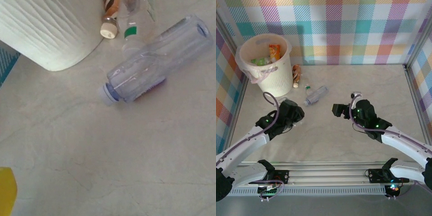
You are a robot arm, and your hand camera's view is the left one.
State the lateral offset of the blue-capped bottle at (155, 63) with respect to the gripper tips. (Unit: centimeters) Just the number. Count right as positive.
+2.8
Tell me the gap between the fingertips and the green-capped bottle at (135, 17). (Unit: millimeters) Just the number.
353
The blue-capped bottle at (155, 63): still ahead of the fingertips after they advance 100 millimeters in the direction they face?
yes
